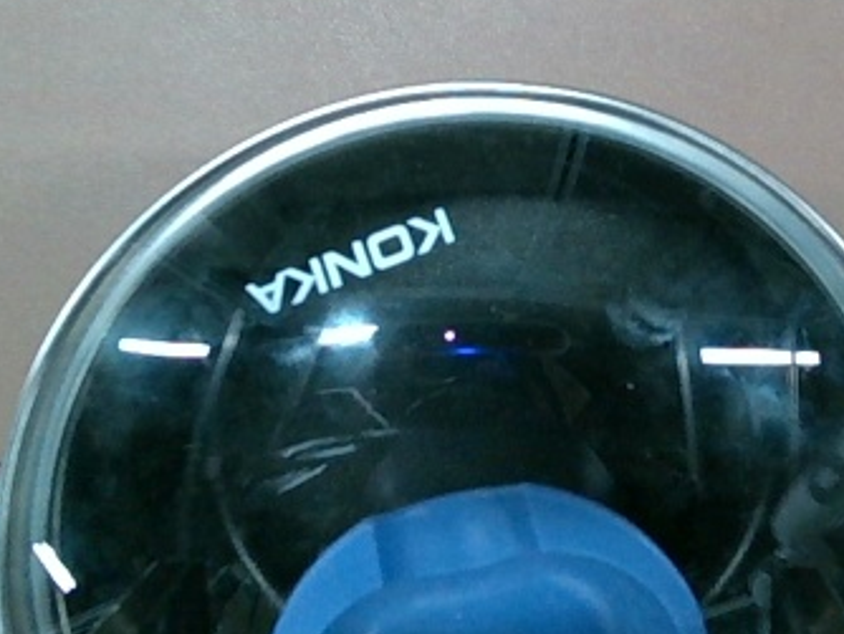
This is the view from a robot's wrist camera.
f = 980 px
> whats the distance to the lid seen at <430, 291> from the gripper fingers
50 mm
